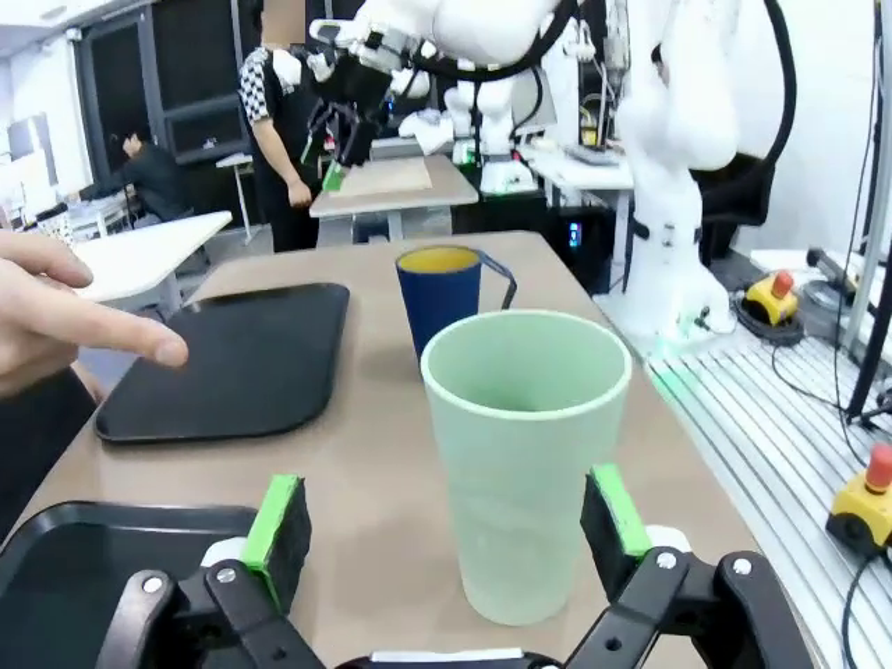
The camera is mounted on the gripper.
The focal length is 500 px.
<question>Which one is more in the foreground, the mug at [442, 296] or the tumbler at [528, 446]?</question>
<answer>tumbler</answer>
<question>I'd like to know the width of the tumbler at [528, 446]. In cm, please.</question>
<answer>7.1</answer>
